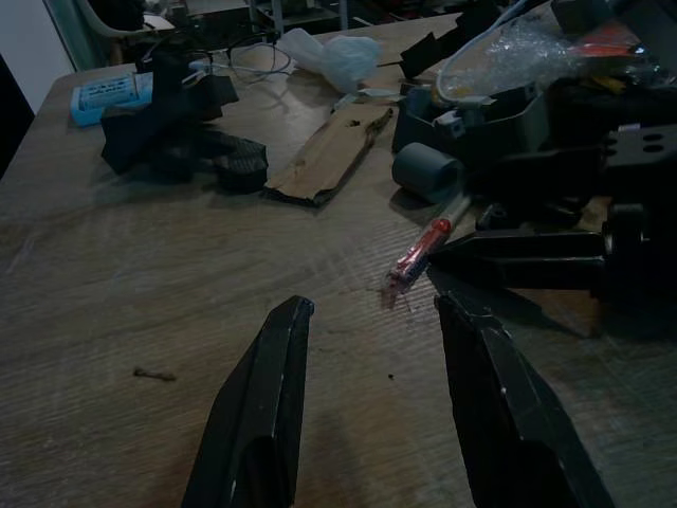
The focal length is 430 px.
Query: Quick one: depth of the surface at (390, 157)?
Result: 298 millimeters or so.
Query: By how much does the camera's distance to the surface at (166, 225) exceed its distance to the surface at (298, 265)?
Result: Around 34 millimeters deeper.
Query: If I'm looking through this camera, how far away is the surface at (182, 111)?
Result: Depth: 284 millimeters.
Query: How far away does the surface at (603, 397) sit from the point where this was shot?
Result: The camera is 153 millimeters from the surface at (603, 397).
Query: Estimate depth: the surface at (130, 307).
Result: The camera is 198 millimeters from the surface at (130, 307).
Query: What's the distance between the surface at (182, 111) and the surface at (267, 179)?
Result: About 73 millimeters, straight-line.
